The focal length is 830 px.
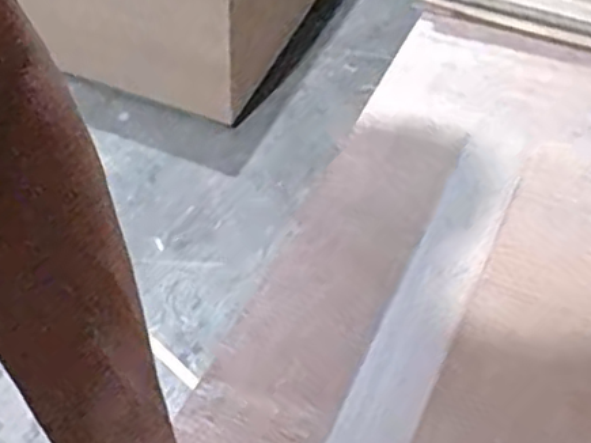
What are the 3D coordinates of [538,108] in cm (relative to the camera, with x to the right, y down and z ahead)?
(19.3, -9.0, 70.6)

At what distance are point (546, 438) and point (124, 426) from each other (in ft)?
0.94

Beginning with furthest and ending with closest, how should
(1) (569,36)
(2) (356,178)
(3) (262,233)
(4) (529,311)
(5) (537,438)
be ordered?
(3) (262,233) > (1) (569,36) > (2) (356,178) > (4) (529,311) > (5) (537,438)

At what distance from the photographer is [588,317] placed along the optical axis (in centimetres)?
58.4

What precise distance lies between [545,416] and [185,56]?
4.933 ft

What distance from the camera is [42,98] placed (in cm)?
33.8

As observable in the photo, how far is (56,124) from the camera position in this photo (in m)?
0.34

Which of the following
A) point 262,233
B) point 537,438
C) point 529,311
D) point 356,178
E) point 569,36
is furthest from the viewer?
point 262,233

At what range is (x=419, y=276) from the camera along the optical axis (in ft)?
1.93

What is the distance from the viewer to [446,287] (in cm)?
58.8

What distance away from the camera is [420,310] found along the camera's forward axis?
57.4 centimetres

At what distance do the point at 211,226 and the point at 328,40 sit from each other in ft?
1.89

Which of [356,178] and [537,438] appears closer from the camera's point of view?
[537,438]

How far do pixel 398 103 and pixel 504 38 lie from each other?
5.12 inches

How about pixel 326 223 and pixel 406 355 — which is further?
pixel 326 223

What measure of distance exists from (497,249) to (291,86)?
149.7 centimetres

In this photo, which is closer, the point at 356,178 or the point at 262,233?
the point at 356,178

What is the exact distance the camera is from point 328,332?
1.820ft

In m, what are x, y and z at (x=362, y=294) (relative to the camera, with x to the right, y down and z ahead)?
(0.045, 0.050, 0.577)

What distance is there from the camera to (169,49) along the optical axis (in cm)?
190.5

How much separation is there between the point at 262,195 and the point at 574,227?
1263mm

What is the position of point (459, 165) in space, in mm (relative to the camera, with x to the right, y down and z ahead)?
(124, -42, 660)

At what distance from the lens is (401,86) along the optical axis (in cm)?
73.6
